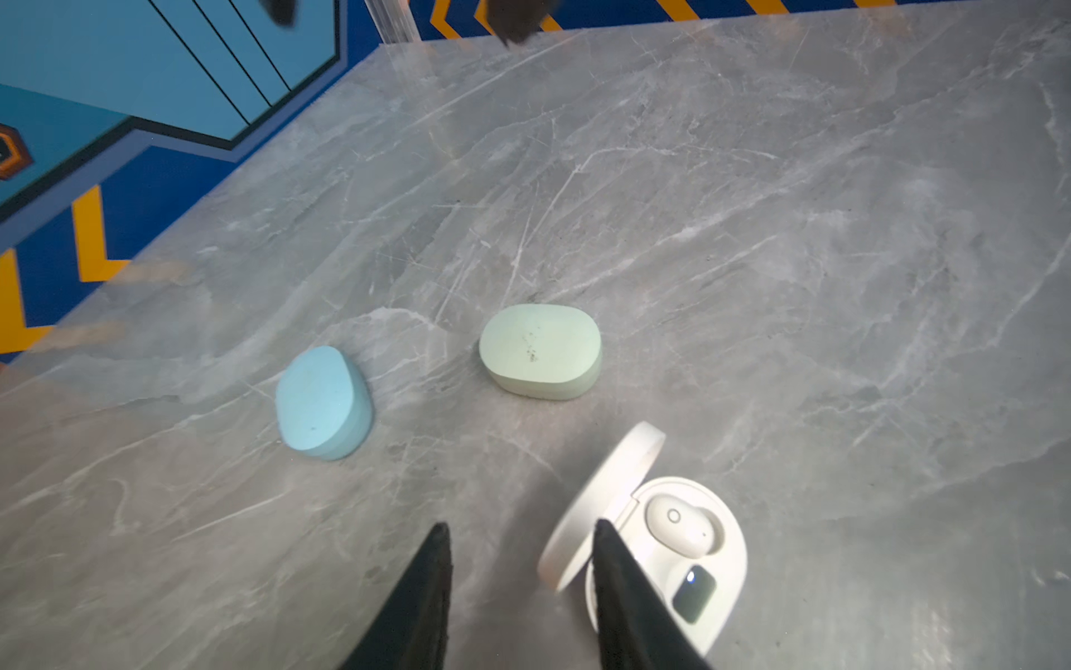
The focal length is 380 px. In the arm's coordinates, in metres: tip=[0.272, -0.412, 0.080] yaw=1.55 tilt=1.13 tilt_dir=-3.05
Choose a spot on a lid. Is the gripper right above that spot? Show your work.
Lid: at (604, 496)
Spot straight below the gripper: (546, 559)
Gap right in the picture ≈ 0.021 m
Gap up in the picture ≈ 0.015 m
Picture right, in the arm's axes = (cos(yaw), sin(yaw)) = (cos(1.55), sin(1.55)) = (0.021, 1.000)
Picture up, in the arm's axes = (-sin(yaw), cos(yaw)) = (-1.000, 0.021)
Move = gap right · picture right + gap up · picture up = 0.021 · (0.021, 1.000) + 0.015 · (-1.000, 0.021) = (-0.015, 0.021) m
Goal = tip + move = (0.272, -0.412) + (-0.015, 0.021) = (0.257, -0.391) m
Length of the move = √((-0.015)² + 0.021²) = 0.026 m
Lined up (within 0.02 m)? 0.026 ≥ 0.02, so no
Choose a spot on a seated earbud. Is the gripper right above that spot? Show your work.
Seated earbud: at (678, 524)
Spot straight below the gripper: (546, 559)
Gap right in the picture ≈ 0.044 m
Gap up in the picture ≈ 0.010 m
Picture right, in the arm's axes = (cos(yaw), sin(yaw)) = (cos(1.55), sin(1.55)) = (0.021, 1.000)
Picture up, in the arm's axes = (-sin(yaw), cos(yaw)) = (-1.000, 0.021)
Move = gap right · picture right + gap up · picture up = 0.044 · (0.021, 1.000) + 0.010 · (-1.000, 0.021) = (-0.009, 0.044) m
Goal = tip + move = (0.272, -0.412) + (-0.009, 0.044) = (0.263, -0.368) m
Length of the move = √((-0.009)² + 0.044²) = 0.045 m
Lined up (within 0.02 m)? 0.045 ≥ 0.02, so no
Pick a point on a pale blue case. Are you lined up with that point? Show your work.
Pale blue case: at (321, 394)
Spot straight below the gripper: (546, 559)
Gap right in the picture ≈ -0.116 m
Gap up in the picture ≈ 0.074 m
Picture right, in the arm's axes = (cos(yaw), sin(yaw)) = (cos(1.55), sin(1.55)) = (0.021, 1.000)
Picture up, in the arm's axes = (-sin(yaw), cos(yaw)) = (-1.000, 0.021)
Move = gap right · picture right + gap up · picture up = -0.116 · (0.021, 1.000) + 0.074 · (-1.000, 0.021) = (-0.076, -0.114) m
Goal = tip + move = (0.272, -0.412) + (-0.076, -0.114) = (0.196, -0.526) m
Length of the move = √((-0.076)² + (-0.114)²) = 0.137 m
Lined up (within 0.02 m)? 0.137 ≥ 0.02, so no
